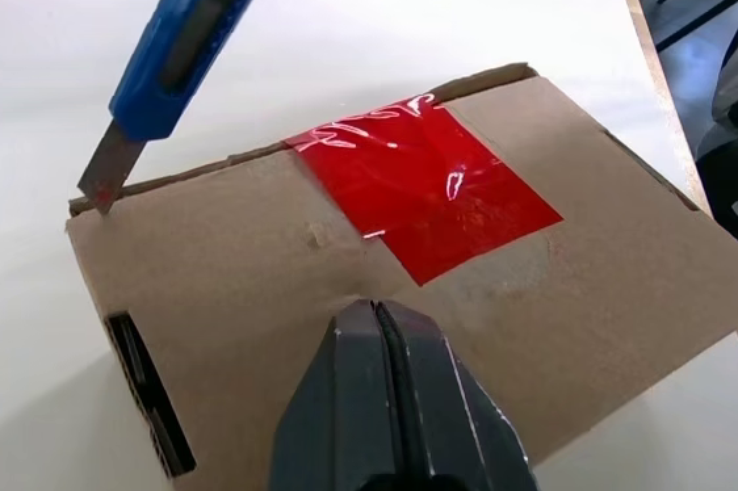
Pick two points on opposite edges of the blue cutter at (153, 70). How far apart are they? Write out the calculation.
Actual size ≈ 1.2 cm
Edge pixels: (131, 57), (193, 94)
Apparent size = √((193 − 131)² + (94 − 57)²) = 72 px
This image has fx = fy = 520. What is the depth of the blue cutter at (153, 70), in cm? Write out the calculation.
Distance from the camera = focal length × actual size ÷ apparent size = 520 × 1.2 ÷ 72 = 8.7 cm
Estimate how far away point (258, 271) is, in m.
0.11
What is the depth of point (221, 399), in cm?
9.1
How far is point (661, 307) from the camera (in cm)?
10.9
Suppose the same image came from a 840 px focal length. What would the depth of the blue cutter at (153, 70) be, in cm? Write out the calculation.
Distance from the camera = focal length × actual size ÷ apparent size = 840 × 1.2 ÷ 72 = 14.0 cm
